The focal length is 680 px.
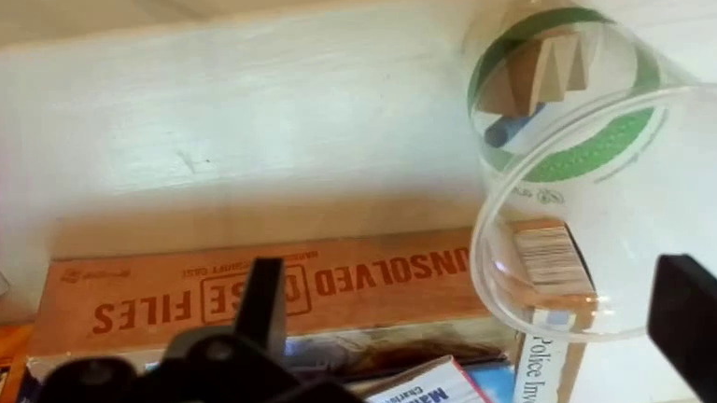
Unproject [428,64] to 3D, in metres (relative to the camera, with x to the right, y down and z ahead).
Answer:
(0.028, -0.055, 0.272)

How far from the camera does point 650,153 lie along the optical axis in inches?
12.41

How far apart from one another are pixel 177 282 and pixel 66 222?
0.057 metres

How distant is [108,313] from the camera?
29.8cm

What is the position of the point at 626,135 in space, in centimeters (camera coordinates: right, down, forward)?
(9.5, -2.3, 24.4)

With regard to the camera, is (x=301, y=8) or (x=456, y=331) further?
(x=456, y=331)

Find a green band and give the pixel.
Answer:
(602,147)

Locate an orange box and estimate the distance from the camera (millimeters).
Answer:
(353, 284), 310 millimeters

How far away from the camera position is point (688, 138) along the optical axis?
0.314 meters

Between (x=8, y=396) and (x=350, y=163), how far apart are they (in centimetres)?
19.0

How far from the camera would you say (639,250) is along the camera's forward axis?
0.360 meters

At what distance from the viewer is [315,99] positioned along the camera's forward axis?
0.909ft

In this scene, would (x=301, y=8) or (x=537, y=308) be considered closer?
(x=301, y=8)

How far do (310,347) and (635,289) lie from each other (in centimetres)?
19.2

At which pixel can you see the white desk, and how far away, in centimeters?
[246,137], 28.7 centimeters

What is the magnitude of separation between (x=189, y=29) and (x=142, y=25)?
1.8 centimetres

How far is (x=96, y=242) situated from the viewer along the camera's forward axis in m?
0.317

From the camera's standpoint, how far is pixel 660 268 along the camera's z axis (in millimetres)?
158

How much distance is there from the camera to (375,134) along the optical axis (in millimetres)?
292
